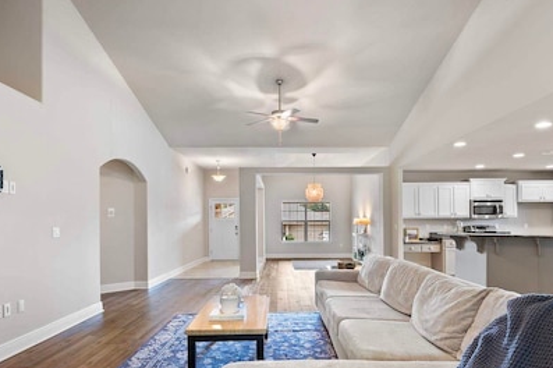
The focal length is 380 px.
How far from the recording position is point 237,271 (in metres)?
8.70

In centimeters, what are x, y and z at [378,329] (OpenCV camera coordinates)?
(73, 104, 259)

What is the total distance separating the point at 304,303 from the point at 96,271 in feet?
9.45

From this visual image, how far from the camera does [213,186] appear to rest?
1135 cm

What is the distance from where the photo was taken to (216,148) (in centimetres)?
828

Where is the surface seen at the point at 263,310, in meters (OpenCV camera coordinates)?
(-0.10, 1.08, 3.11)

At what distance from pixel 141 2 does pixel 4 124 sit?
6.91 ft

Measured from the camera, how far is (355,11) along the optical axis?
4700 millimetres

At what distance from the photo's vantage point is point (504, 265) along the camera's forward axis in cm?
460

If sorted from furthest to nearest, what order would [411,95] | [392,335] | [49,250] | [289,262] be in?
[289,262] → [411,95] → [49,250] → [392,335]

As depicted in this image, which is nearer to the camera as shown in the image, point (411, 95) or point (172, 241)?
point (411, 95)

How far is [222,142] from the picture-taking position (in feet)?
25.4

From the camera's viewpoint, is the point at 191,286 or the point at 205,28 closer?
the point at 205,28

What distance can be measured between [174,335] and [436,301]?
107 inches

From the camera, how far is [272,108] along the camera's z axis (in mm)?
6557

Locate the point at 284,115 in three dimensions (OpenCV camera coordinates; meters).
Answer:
(0.11, -0.87, 5.02)

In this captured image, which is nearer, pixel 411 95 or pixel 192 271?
pixel 411 95

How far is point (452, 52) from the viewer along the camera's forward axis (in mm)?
5205

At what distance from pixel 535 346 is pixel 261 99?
5396 millimetres

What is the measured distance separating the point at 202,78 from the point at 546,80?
14.1 feet

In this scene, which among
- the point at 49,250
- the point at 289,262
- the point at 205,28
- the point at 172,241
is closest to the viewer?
the point at 49,250

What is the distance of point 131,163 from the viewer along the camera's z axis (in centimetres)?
619

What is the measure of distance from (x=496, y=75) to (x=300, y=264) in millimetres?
7073
